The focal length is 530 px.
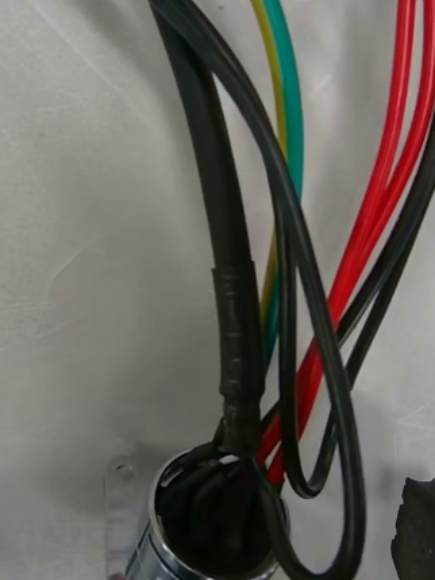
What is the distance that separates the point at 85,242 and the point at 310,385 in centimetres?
4.6

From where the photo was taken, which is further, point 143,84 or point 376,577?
point 376,577

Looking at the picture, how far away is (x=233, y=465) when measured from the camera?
86 mm

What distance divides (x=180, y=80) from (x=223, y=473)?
0.060 meters

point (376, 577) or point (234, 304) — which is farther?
point (376, 577)

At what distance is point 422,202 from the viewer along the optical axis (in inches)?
3.37

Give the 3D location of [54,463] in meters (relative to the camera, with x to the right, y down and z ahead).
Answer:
(-0.031, 0.033, 0.102)

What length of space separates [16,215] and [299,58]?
0.054 m

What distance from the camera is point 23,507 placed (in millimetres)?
104

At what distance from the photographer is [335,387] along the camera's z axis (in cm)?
7.4

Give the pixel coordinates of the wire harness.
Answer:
[243, 233]

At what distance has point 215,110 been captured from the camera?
0.072 meters

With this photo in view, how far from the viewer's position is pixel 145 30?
3.21 inches

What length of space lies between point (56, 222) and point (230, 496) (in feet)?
0.174

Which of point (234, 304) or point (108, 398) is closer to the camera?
point (234, 304)

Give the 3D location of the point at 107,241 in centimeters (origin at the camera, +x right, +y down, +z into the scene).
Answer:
(-1.9, -0.8, 9.1)

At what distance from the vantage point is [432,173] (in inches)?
3.33

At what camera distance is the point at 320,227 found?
95mm

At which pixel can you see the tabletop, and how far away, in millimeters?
[15,165], 85 millimeters
